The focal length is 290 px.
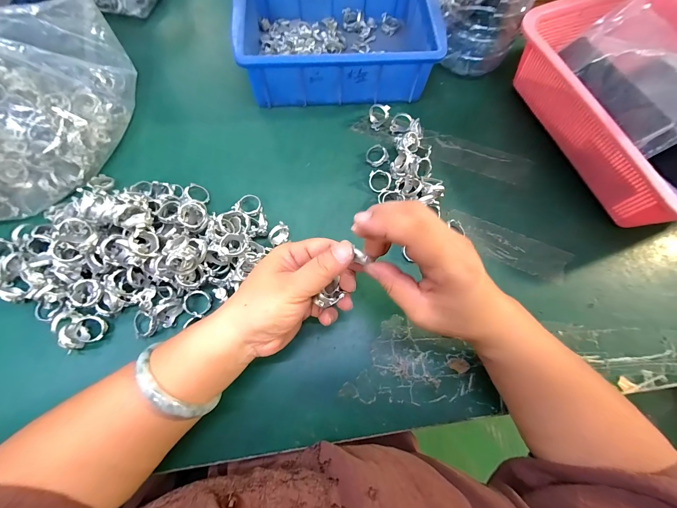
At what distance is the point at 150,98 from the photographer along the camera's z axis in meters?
0.380

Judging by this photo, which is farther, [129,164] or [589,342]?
[129,164]

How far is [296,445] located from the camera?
26.0 cm

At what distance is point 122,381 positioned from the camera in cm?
20.6

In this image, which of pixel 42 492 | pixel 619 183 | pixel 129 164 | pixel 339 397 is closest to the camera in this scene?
pixel 42 492

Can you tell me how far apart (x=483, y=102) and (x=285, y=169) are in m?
0.287

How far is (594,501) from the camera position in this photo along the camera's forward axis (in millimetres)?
198

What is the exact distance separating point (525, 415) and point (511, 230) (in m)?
0.192

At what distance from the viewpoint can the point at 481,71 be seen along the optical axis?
40.3cm

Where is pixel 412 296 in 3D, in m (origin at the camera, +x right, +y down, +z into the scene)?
(0.053, 0.030, 0.207)

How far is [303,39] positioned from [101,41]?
10.05 inches

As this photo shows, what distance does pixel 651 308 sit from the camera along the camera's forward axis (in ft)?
1.015

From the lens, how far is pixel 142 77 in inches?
15.40

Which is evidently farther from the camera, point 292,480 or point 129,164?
point 129,164

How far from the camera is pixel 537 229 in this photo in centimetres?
34.2

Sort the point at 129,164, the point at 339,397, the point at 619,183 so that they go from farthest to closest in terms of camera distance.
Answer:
the point at 129,164 > the point at 619,183 > the point at 339,397

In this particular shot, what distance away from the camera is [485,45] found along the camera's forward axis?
38.7cm

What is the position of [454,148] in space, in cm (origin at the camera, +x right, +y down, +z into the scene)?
(14.8, -13.5, 36.9)

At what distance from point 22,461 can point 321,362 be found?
8.35 inches

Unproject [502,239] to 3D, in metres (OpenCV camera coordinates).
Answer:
(0.187, -0.016, 0.328)

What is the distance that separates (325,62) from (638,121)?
1.096 feet

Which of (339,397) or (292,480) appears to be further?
(339,397)

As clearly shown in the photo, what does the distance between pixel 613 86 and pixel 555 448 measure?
36.7 cm
